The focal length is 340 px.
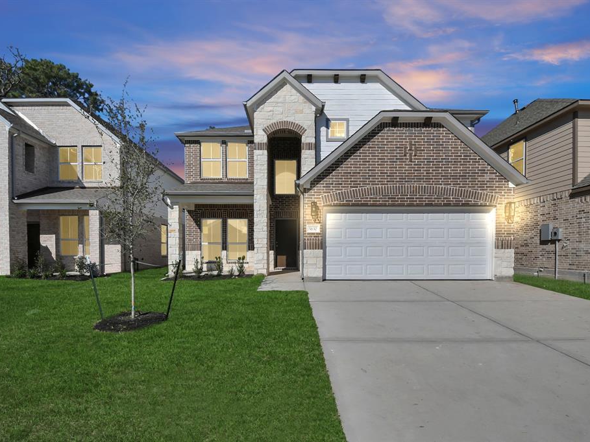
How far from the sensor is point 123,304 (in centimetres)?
851

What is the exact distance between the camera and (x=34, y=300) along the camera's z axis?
9385 millimetres

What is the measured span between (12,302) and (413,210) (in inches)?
487

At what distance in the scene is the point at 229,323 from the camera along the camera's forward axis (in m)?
6.72

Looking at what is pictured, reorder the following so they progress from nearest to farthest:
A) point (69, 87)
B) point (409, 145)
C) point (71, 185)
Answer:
point (409, 145), point (71, 185), point (69, 87)

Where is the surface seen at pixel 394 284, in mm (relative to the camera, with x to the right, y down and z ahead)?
(3328, 2103, 11144)

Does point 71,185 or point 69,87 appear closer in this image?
point 71,185

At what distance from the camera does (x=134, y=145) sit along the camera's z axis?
727 cm

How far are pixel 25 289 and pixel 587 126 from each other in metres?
20.9

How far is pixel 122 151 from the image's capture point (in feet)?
25.9

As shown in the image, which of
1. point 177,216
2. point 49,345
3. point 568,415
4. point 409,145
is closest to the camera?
point 568,415

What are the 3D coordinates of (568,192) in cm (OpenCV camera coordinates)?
(1057, -112, 1288)

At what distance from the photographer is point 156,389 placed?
4.13 meters

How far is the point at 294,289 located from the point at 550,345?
641cm

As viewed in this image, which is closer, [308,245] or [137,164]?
[137,164]

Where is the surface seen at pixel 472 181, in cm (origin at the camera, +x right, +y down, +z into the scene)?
(614, -136, 1157)

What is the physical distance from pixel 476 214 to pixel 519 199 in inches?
240

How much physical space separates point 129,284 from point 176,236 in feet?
9.57

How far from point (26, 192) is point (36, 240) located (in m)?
2.49

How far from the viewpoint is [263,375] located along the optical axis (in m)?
4.40

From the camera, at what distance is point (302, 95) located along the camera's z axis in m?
13.7

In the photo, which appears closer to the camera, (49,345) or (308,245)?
(49,345)

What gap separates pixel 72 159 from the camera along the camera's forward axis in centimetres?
1708
